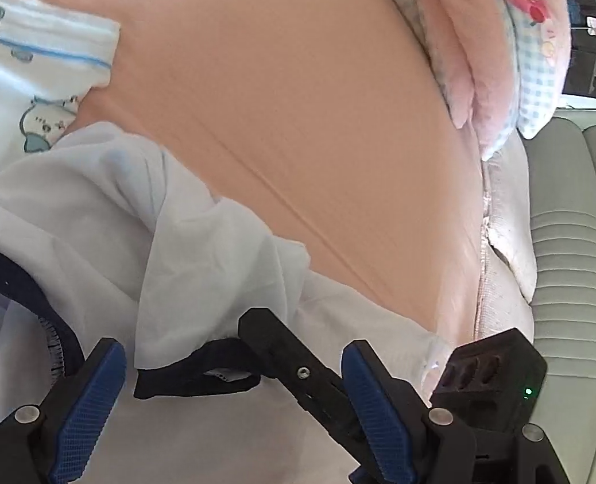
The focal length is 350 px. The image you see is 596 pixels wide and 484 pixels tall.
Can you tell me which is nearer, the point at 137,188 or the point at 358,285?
the point at 137,188

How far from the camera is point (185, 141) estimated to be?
186 millimetres

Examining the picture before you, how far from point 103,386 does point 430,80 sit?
0.64 meters

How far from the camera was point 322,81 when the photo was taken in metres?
0.29

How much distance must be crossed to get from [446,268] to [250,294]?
41.0 cm

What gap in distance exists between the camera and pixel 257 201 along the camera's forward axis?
0.737ft

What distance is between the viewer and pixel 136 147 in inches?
5.10

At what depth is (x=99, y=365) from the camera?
8.4 centimetres

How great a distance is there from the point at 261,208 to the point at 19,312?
0.516ft

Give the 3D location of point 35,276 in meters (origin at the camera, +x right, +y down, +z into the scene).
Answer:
(-0.089, 0.012, 0.096)

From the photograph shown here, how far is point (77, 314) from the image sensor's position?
111mm

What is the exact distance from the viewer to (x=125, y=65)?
0.523 feet

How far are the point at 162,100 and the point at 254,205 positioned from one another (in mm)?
86

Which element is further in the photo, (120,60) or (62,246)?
(120,60)

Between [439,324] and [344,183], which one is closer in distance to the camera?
[344,183]

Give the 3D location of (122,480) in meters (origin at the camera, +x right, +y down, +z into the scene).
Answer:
(-0.078, 0.115, 0.125)

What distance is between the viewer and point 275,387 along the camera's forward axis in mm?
206

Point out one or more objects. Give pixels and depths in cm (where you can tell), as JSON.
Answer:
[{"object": "pink bed sheet", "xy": [237, 28], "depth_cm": 22.4}, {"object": "white shirt", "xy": [215, 459], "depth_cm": 17.1}, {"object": "grey padded headboard", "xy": [582, 258]}]
